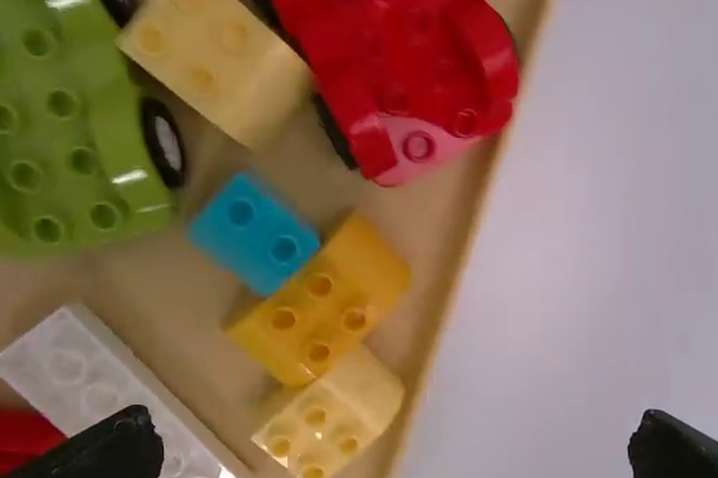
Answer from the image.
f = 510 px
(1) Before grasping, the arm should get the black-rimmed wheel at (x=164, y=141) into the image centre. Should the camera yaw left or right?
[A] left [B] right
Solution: A
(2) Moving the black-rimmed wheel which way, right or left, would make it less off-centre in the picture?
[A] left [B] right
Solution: B
